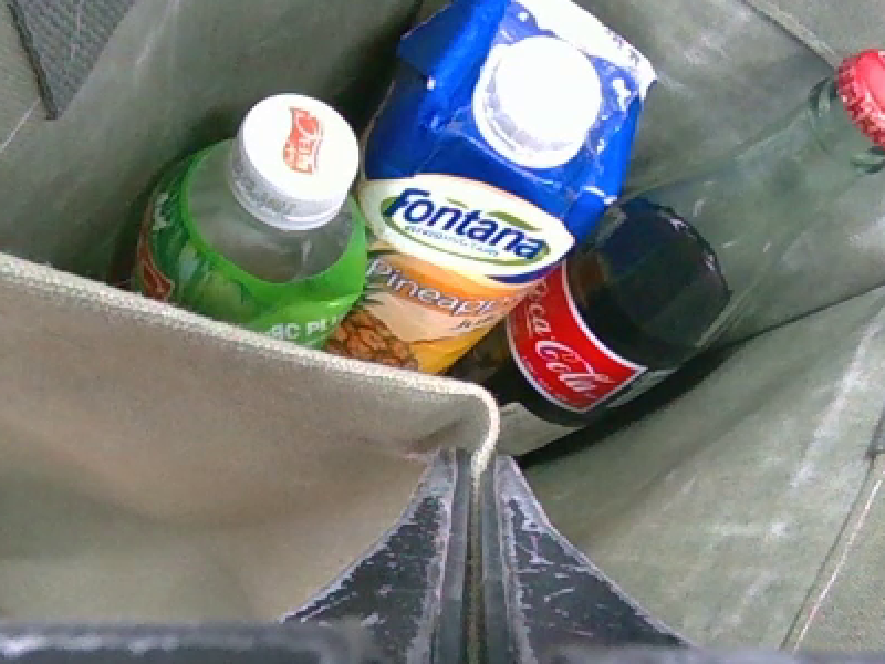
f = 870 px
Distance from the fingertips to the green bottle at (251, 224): 4.2 in.
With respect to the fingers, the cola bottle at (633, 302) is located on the right.
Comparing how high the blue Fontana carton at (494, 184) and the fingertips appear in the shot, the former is higher.
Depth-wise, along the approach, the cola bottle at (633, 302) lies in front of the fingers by 4.6 in.
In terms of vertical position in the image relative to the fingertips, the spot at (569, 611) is further down.
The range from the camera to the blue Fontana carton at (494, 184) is 9.5 in.
